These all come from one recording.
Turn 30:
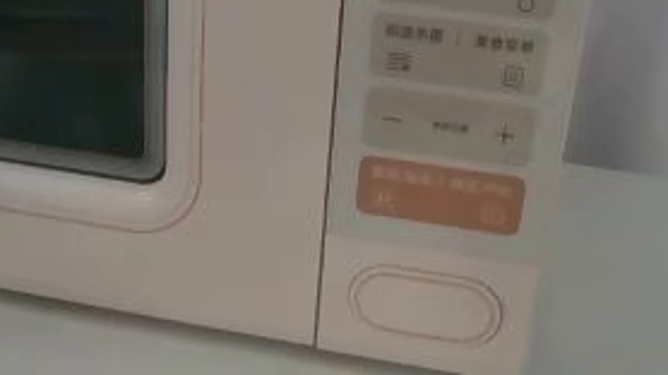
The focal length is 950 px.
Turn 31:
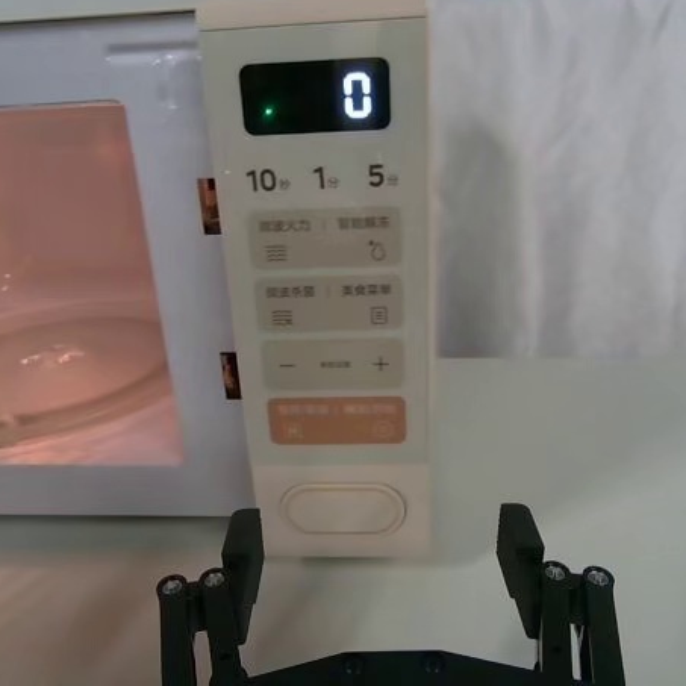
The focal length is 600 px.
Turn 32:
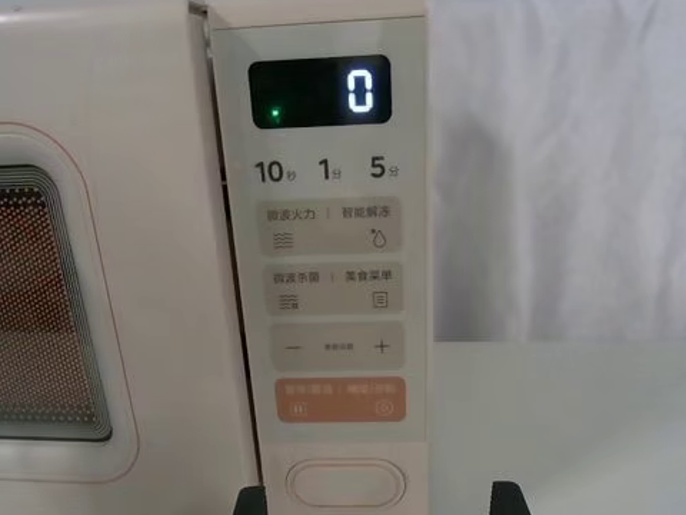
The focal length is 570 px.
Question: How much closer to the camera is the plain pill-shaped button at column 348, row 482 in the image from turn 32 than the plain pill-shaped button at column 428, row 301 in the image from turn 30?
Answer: 0.083m

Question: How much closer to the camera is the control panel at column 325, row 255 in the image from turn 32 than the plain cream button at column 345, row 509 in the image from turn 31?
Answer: 0.042m

